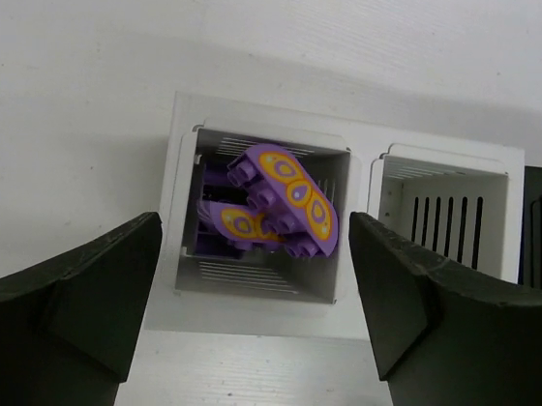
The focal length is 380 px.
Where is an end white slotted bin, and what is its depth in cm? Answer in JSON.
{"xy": [448, 192], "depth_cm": 24.6}
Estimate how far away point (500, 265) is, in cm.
19.8
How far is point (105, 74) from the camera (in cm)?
29.0
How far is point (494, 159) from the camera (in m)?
0.200
